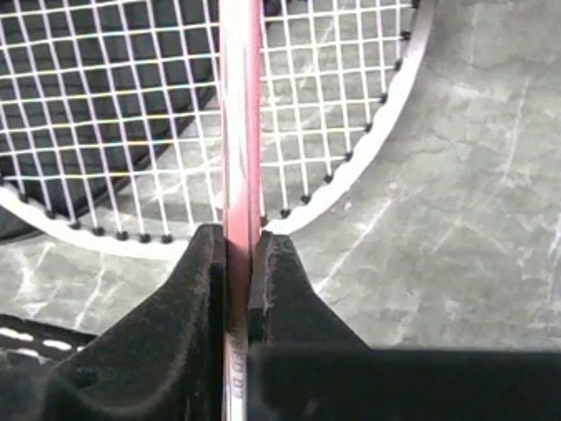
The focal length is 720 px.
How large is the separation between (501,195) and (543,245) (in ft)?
0.082

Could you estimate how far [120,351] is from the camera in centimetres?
8.3

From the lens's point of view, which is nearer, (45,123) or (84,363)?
(84,363)

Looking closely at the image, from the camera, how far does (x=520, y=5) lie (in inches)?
8.80

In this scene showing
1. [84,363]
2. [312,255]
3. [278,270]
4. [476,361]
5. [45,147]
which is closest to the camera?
[476,361]

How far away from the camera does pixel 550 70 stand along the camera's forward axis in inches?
9.10

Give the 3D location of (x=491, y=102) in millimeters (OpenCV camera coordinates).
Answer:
(70, -36, 238)

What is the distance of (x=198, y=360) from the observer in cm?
8.0

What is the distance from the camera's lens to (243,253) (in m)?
0.127

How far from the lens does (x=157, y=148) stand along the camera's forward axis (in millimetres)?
246

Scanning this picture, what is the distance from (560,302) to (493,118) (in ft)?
0.247

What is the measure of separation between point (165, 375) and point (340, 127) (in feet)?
0.569

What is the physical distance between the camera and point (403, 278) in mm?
269

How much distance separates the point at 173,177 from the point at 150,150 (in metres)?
0.015

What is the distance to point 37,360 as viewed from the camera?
0.305m

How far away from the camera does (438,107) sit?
0.240m

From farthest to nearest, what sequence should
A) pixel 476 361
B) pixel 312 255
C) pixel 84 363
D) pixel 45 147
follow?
pixel 312 255, pixel 45 147, pixel 84 363, pixel 476 361

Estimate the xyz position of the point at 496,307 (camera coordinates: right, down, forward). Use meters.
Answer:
(0.080, 0.035, 0.270)

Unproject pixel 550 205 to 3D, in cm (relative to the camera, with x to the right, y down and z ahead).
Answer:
(9.4, -0.2, 25.1)

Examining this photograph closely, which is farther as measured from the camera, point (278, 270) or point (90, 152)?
point (90, 152)

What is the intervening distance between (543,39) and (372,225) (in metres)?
0.086

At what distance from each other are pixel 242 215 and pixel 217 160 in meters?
0.122
